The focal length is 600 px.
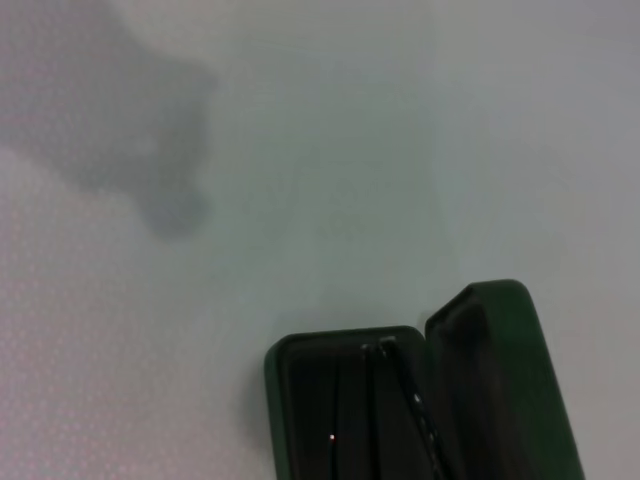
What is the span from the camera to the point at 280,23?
10.76 inches

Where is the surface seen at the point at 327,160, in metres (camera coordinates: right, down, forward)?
(0.000, -0.035, 0.260)

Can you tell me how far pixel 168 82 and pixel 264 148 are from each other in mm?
45

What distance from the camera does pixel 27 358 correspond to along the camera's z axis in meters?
0.19

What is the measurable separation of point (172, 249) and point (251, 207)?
36mm

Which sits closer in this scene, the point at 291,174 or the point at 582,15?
the point at 291,174

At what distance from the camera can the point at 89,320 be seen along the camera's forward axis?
0.657 feet

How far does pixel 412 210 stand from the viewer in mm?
272

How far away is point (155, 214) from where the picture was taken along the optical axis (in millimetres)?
220

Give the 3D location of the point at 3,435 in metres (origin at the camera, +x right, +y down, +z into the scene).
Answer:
(-0.096, 0.057, 0.181)

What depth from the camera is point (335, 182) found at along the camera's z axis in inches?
10.18

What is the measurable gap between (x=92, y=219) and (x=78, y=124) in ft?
0.12

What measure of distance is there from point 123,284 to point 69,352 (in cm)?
2.8

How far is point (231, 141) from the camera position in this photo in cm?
24.3

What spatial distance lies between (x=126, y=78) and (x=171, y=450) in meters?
0.14

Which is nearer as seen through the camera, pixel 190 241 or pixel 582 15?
pixel 190 241

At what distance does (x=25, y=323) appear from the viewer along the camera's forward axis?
192 mm

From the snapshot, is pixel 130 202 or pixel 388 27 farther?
pixel 388 27

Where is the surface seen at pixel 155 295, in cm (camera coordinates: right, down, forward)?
(-6.0, 1.9, 21.2)

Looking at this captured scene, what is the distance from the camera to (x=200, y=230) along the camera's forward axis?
0.23m

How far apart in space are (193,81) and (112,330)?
0.343 ft
